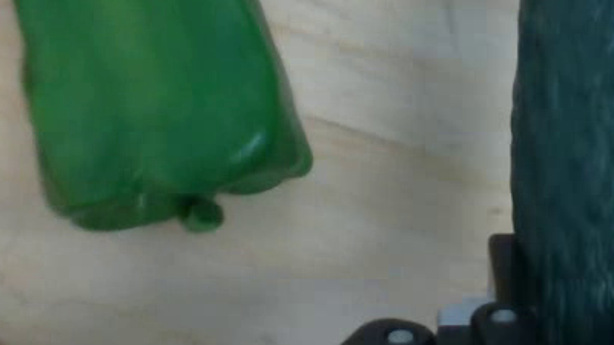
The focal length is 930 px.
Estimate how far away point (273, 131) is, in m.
0.224
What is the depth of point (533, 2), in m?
0.174
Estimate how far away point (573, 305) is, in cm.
17.7
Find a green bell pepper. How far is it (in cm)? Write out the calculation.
Position in the image: (158, 89)
Endpoints: (25, 89), (272, 40)
Span in the image = sqrt((272 - 25)^2 + (89 - 40)^2) = 252 px
Real span: about 5.8 cm
Depth = focal length * real span / span in the image = 930 * 5.8 / 252 = 21.4 cm
